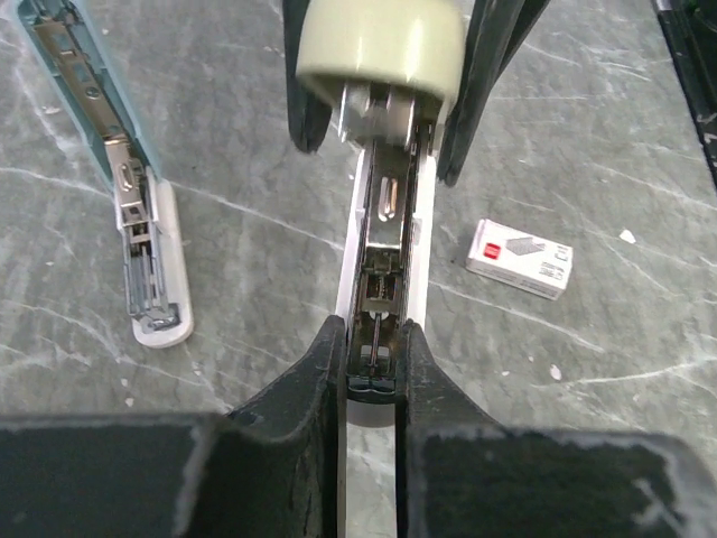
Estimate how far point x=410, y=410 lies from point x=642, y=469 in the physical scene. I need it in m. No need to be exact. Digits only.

0.05

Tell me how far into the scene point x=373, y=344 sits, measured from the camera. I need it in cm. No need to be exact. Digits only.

12

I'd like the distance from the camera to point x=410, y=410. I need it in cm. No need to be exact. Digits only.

8

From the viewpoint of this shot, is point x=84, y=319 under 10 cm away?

No

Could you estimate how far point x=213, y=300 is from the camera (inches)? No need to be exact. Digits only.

11

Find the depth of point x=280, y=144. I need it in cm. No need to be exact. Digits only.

33

